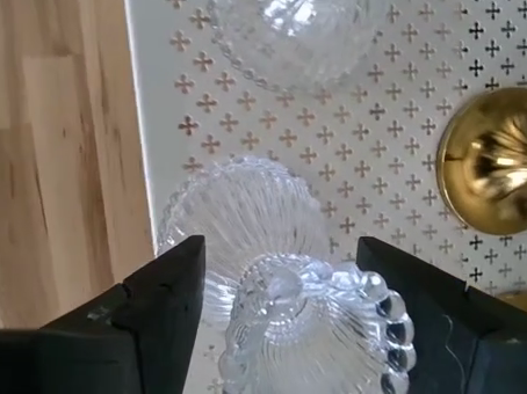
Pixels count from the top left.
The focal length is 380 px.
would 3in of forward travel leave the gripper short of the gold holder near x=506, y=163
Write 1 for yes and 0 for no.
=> 0
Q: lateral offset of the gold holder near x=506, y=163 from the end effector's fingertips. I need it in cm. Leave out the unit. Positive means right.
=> 9.5
